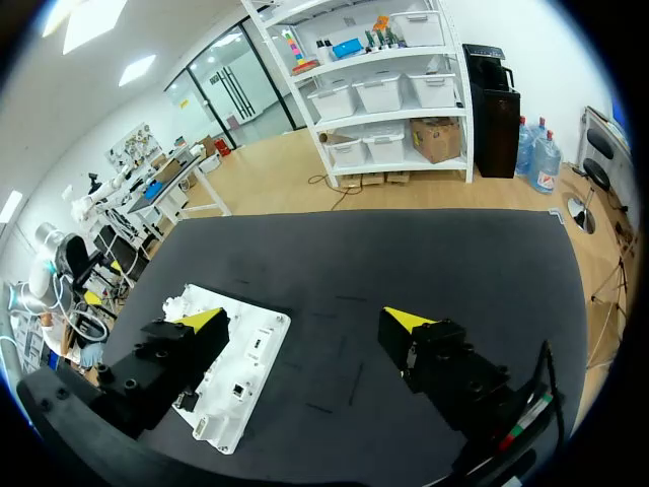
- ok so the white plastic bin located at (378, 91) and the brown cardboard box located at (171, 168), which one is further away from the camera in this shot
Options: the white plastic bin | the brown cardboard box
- the brown cardboard box
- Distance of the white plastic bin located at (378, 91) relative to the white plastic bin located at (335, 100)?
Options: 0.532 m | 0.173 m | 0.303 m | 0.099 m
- 0.303 m
